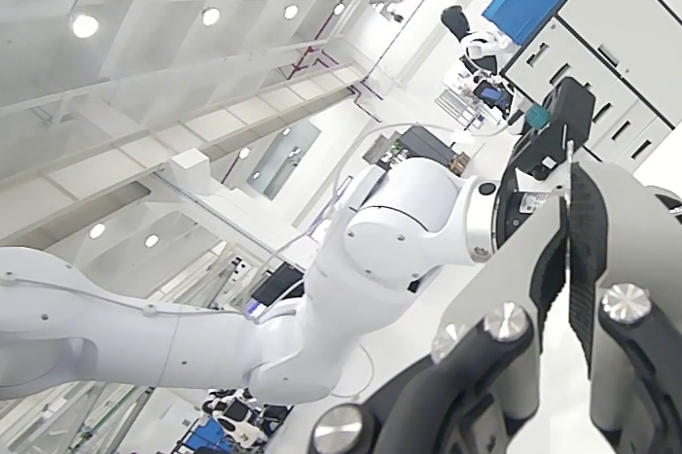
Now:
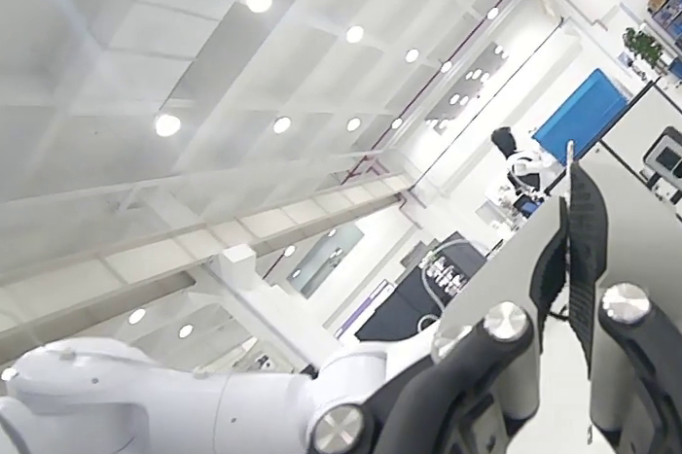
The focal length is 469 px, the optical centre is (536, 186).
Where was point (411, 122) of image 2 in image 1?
[354, 6]
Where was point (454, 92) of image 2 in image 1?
out of view
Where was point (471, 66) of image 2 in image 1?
out of view
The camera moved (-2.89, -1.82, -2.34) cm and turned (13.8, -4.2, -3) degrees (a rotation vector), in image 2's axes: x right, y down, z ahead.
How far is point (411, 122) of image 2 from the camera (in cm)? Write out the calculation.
Same point in image 1: (354, 6)
Lens distortion: small
With the camera's turn undone = (354, 6) rotated by (-13.8, 4.2, 3) degrees = (408, 122)
Parallax in x = 408 − 411 = -3 px, too small to triangulate
Depth ≈ 633.5 cm
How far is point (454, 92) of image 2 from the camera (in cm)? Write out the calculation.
Same point in image 1: out of view, so can't triangulate
Depth ≈ 633.4 cm
